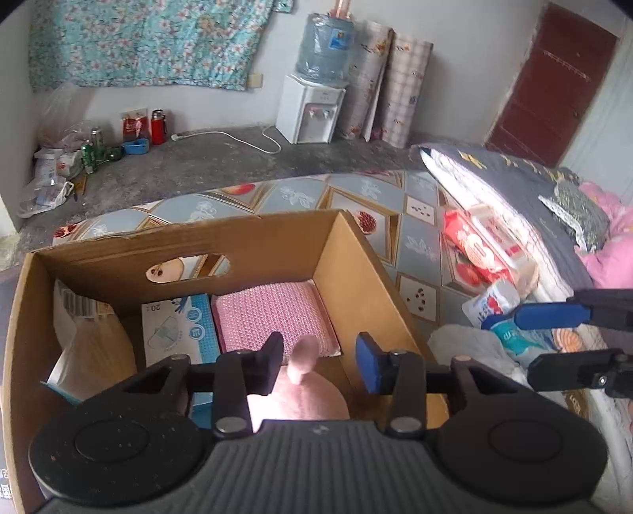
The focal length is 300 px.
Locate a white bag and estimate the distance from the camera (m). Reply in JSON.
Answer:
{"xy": [87, 340], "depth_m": 0.169}

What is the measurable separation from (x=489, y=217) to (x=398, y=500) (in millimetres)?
548

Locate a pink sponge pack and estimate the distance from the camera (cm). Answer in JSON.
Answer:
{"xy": [273, 312], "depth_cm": 27.7}

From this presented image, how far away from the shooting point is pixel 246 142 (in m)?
1.511

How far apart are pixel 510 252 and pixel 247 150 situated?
1.391 m

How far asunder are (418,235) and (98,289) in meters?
0.465

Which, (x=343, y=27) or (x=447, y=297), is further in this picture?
(x=343, y=27)

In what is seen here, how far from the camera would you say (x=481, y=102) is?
2.172m

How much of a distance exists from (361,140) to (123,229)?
5.860 feet

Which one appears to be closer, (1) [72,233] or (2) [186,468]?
(2) [186,468]

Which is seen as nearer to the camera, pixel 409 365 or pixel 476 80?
pixel 409 365

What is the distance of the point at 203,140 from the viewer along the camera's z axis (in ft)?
4.766

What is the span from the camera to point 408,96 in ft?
5.374

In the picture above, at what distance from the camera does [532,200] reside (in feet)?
2.166

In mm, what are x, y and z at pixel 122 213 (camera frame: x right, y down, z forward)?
(-294, -86, 365)

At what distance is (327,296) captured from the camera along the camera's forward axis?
0.294 meters

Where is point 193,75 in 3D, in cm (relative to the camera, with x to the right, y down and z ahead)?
(-67.7, -104.5, 122.4)

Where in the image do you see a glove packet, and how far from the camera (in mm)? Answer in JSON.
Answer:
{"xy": [178, 328], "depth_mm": 249}

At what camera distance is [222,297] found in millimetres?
282

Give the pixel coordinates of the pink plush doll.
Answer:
(305,390)

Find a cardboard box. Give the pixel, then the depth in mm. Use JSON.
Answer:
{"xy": [356, 273], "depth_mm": 247}

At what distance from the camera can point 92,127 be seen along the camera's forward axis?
3.624 ft
